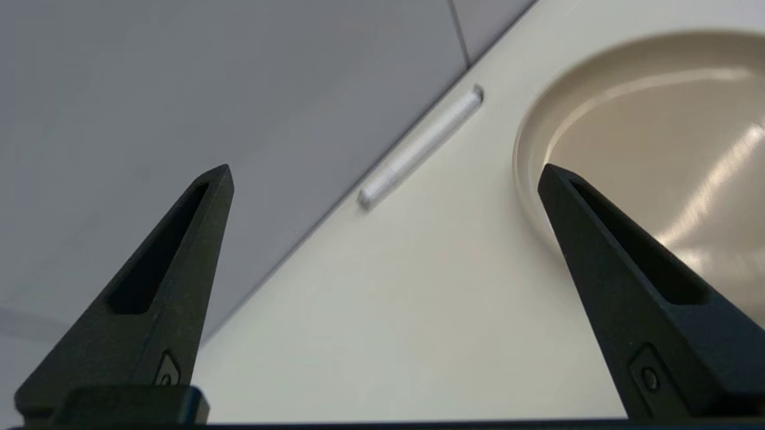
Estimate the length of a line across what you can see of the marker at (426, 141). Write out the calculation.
Physical size ≈ 16.5 cm
Opposite edges: (360, 204), (482, 89)
Size in pixels = √((482 - 360)² + (204 - 89)²) = 168 px
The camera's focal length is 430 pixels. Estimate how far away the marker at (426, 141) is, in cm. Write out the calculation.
Distance from the camera = focal length · physical size / size in pixels = 430 · 16.5 / 168 = 42.2 cm
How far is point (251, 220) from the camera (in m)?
0.38
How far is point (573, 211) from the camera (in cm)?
10.4
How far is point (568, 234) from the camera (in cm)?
10.7
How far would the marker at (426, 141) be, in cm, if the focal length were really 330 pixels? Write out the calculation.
Distance from the camera = focal length · physical size / size in pixels = 330 · 16.5 / 168 = 32.4 cm
